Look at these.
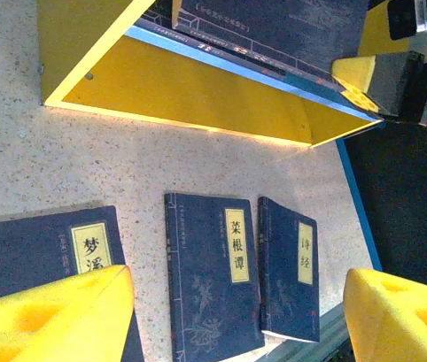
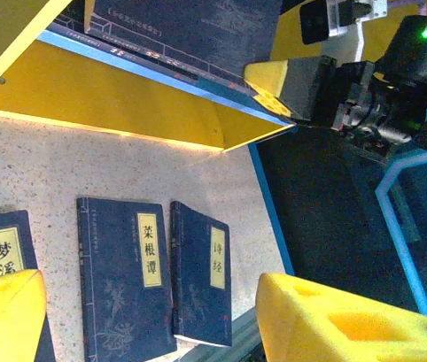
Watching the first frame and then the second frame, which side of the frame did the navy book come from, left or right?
right
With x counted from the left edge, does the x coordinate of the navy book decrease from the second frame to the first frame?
no
